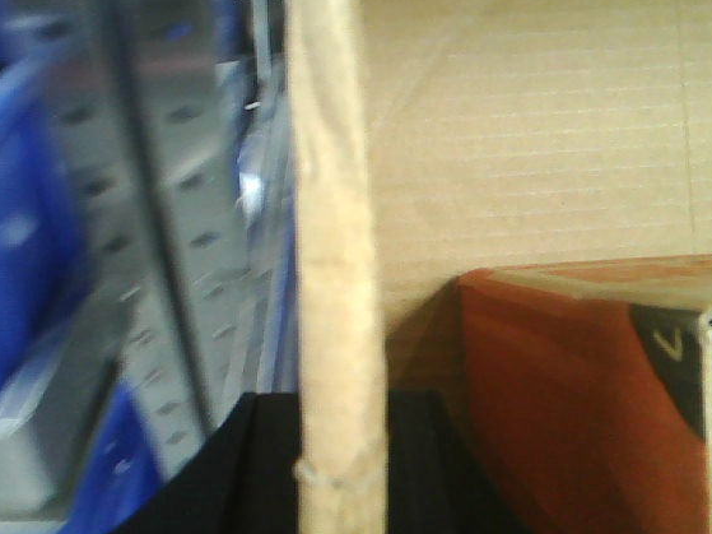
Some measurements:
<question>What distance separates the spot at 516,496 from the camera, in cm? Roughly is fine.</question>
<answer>Approx. 22 cm.</answer>
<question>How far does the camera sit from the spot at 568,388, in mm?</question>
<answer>Approx. 165 mm.</answer>
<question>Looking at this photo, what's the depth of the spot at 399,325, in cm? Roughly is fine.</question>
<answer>Approx. 26 cm.</answer>
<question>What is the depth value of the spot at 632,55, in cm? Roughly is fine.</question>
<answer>Approx. 26 cm.</answer>
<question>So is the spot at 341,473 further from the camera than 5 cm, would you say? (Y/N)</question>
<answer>Y.</answer>
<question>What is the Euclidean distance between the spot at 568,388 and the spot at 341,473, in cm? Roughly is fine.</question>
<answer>Approx. 11 cm.</answer>
